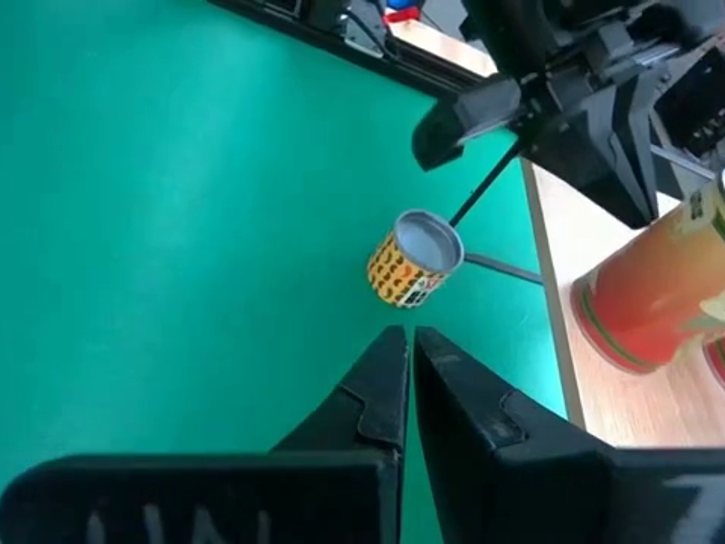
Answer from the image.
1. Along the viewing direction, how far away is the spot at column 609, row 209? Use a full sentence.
The depth of the spot at column 609, row 209 is 273 mm.
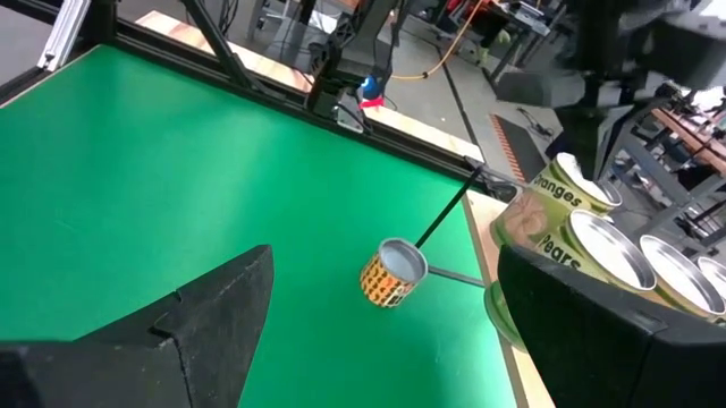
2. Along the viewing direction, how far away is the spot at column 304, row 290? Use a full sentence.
The depth of the spot at column 304, row 290 is 420 mm.
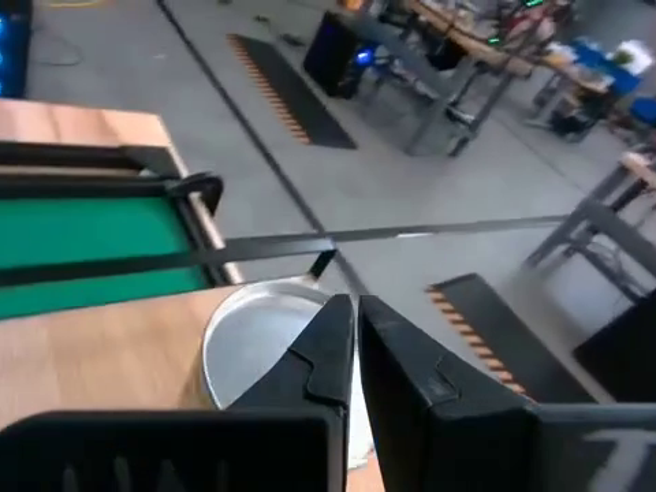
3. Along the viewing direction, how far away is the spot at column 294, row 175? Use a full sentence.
The depth of the spot at column 294, row 175 is 2313 mm.
